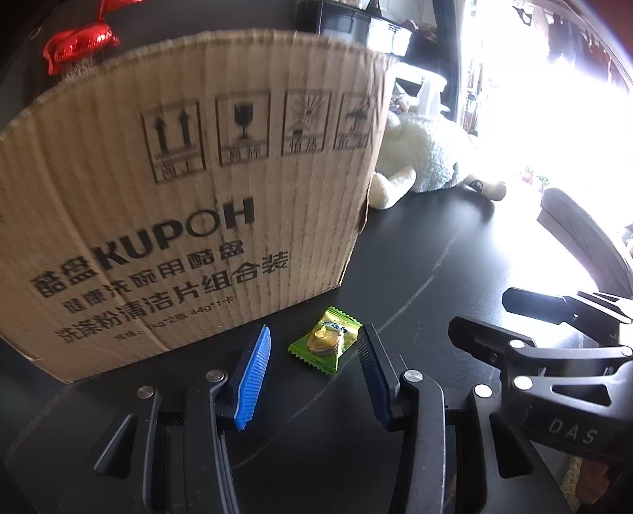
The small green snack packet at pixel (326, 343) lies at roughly 0.14 m from the camera.
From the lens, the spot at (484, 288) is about 0.19 m away.
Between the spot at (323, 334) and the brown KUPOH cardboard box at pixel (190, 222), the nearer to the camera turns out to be the brown KUPOH cardboard box at pixel (190, 222).
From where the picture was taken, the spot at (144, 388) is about 0.06 m away.
